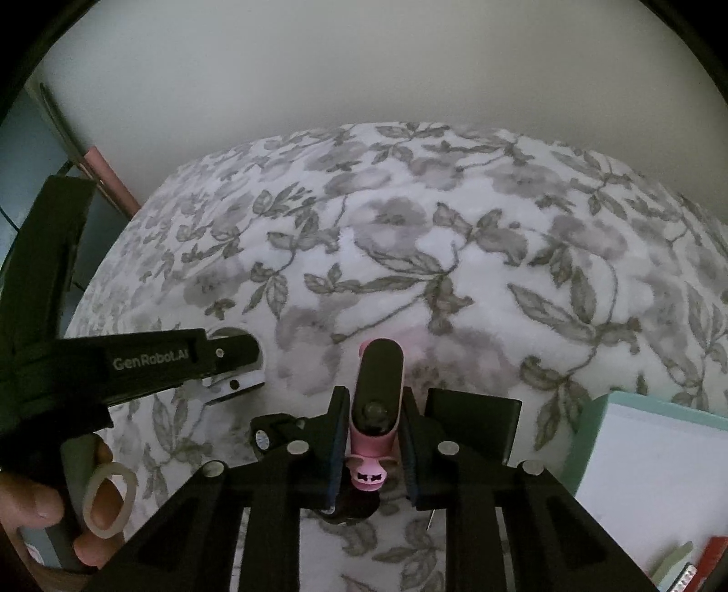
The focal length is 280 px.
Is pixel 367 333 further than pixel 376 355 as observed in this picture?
Yes

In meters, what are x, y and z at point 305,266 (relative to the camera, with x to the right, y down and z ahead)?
(-0.048, -0.041, 0.202)

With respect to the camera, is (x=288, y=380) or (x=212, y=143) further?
(x=212, y=143)

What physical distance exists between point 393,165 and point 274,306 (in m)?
0.174

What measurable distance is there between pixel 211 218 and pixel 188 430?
0.856 ft

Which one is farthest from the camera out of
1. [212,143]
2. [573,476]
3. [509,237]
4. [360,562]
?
[212,143]

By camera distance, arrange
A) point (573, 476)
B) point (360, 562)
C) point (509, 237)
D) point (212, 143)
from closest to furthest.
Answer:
point (573, 476) < point (360, 562) < point (509, 237) < point (212, 143)

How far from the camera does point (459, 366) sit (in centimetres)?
14.1

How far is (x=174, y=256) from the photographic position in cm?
28.8

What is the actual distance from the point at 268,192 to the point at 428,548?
34.8 cm

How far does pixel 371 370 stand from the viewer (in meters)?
0.110

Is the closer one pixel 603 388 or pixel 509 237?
pixel 603 388

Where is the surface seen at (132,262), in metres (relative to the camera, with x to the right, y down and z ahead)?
(-0.408, -0.101, 0.344)

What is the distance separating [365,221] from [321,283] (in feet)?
0.210

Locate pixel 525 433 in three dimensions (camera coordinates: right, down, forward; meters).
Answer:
(0.078, 0.056, 0.116)

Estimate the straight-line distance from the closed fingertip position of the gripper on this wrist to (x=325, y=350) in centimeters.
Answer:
5.1

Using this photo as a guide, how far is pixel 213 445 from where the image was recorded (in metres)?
0.156

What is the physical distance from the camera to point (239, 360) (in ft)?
0.481

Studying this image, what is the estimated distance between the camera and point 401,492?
120mm

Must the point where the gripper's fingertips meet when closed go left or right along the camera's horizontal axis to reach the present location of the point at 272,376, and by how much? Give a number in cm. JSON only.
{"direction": "left", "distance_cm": 6.3}

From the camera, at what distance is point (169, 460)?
0.515 ft

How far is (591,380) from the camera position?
0.115 metres

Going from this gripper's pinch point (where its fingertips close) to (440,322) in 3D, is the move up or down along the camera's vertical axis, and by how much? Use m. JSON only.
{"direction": "up", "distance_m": 0.036}

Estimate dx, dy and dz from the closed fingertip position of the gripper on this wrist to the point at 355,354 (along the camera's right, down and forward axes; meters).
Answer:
(-0.009, -0.017, 0.032)

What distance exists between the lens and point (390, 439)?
9.7 cm

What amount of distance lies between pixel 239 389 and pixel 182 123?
0.692 metres

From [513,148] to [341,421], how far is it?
288mm
